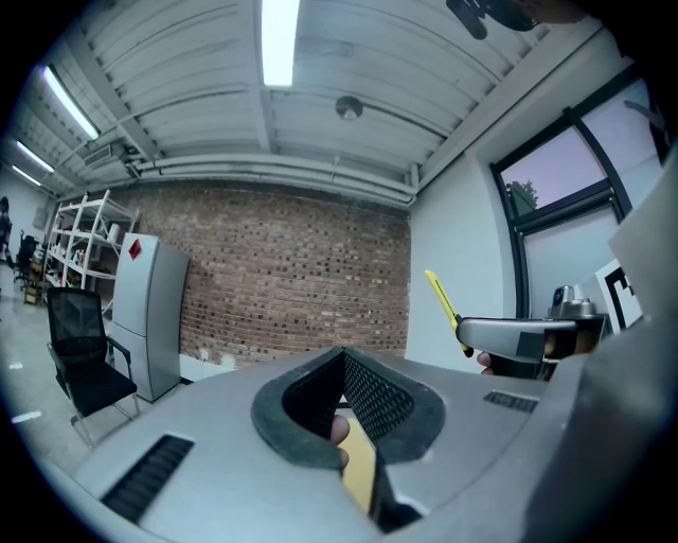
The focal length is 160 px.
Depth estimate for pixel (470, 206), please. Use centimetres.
108.1 cm
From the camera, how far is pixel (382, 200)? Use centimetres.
189.9 cm
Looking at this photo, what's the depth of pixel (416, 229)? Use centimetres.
185.2 cm
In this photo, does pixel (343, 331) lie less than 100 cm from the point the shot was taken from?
no
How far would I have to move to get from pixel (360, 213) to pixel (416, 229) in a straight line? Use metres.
0.726 m
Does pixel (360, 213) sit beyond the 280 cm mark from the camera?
no
